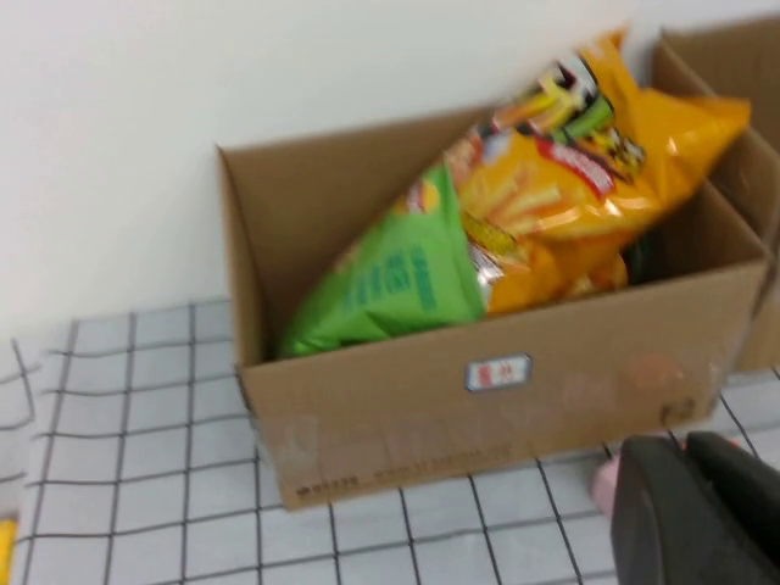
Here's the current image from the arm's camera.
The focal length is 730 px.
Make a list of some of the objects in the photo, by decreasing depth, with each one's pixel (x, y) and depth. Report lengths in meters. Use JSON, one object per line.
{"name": "brown cardboard box", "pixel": [742, 60], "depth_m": 0.563}
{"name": "yellow object", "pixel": [569, 172], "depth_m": 0.473}
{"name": "pink object", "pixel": [603, 489], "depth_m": 0.470}
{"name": "brown cardboard box", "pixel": [502, 391], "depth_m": 0.441}
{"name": "green snack bag", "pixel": [412, 271], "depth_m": 0.427}

